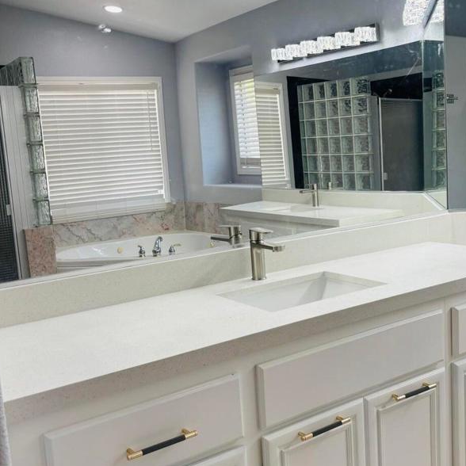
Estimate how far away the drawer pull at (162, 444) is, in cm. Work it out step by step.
Opposite edges: (125, 456), (196, 431)
True size ≈ 15.8 cm
Size in pixels = √((196 - 125)² + (456 - 431)²) = 75 px
Focal length ≈ 610 px
Distance from the camera = focal length × true size / size in pixels = 610 × 15.8 / 75 = 128.5 cm
